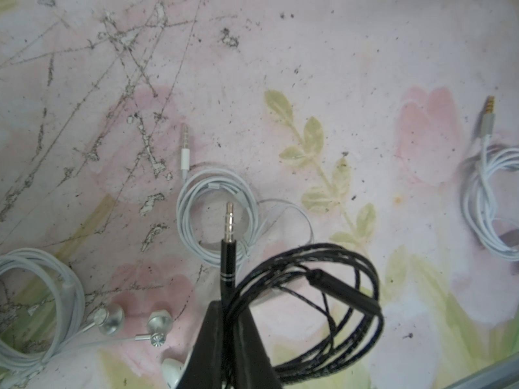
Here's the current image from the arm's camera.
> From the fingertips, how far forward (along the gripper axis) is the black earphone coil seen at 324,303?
about 3.7 cm
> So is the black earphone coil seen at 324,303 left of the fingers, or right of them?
right
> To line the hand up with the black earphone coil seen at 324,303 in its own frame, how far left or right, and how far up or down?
6.5 cm right; 4.3 cm down
